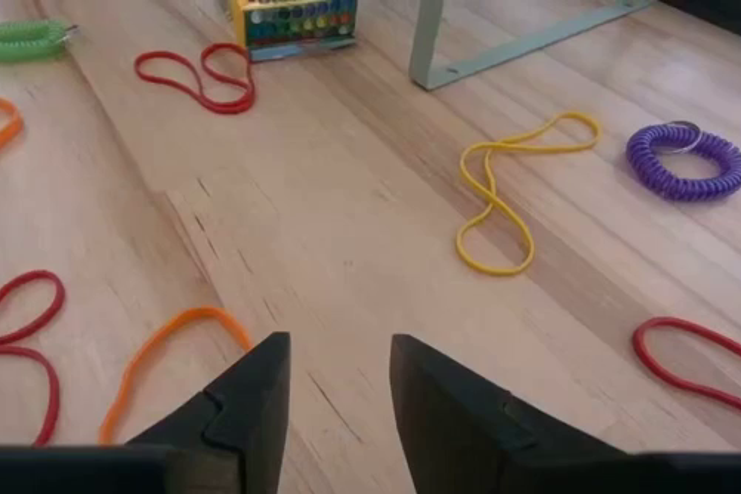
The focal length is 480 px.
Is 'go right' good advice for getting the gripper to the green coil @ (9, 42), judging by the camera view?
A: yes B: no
B
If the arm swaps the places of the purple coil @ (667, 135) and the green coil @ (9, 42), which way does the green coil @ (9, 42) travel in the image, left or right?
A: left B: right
B
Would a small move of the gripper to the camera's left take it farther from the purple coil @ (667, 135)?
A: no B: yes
B
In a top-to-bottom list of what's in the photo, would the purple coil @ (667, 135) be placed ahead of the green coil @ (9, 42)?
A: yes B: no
B
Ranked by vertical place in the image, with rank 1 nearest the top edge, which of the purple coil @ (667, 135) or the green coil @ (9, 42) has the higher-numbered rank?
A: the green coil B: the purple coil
B
